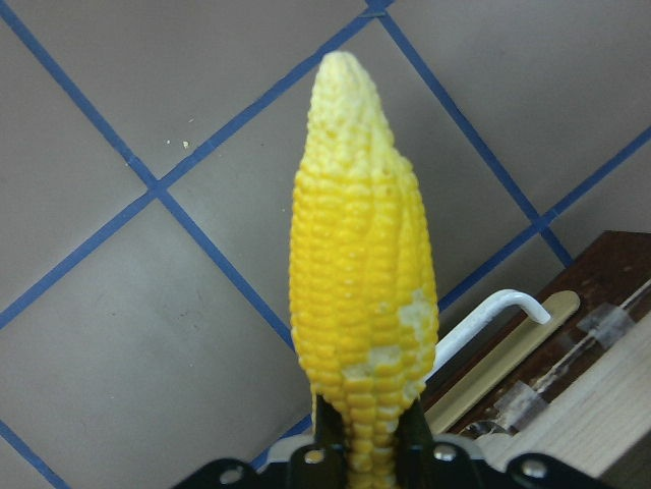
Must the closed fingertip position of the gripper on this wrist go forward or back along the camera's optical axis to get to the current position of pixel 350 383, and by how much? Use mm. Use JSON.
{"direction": "back", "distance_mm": 36}

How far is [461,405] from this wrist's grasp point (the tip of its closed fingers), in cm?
13.6

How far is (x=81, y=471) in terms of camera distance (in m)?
0.419

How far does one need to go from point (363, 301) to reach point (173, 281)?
0.320 meters

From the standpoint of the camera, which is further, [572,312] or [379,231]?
[572,312]

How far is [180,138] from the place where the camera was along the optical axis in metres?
0.396

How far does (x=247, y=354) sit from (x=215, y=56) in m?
0.256

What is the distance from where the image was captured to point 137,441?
1.380 feet

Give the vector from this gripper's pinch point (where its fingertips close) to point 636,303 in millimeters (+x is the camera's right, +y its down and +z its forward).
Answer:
(143, -29, 78)

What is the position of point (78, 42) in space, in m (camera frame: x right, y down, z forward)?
(-0.202, -0.165, 0.381)

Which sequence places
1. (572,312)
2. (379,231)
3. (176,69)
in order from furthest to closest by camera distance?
(176,69), (572,312), (379,231)

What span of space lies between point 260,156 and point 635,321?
293mm

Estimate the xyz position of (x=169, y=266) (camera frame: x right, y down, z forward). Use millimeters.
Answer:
(-137, 17, 407)

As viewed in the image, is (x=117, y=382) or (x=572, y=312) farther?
(x=117, y=382)

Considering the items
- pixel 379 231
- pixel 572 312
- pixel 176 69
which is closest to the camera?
pixel 379 231

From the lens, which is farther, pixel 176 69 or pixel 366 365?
pixel 176 69

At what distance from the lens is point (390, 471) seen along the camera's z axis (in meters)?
0.108

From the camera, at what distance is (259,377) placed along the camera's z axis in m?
0.424

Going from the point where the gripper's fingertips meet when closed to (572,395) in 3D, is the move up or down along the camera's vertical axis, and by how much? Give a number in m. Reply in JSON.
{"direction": "down", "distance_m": 0.021}

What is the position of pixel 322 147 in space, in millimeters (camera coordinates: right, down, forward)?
(-1, -27, 128)

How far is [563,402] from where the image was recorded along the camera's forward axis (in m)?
0.247

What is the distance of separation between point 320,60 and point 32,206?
270 mm

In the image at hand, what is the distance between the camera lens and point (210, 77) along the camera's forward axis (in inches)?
15.49

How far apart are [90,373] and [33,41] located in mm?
279

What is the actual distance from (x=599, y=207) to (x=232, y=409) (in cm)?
38.3

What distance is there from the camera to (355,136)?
5.01 inches

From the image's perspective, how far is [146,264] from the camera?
0.405 m
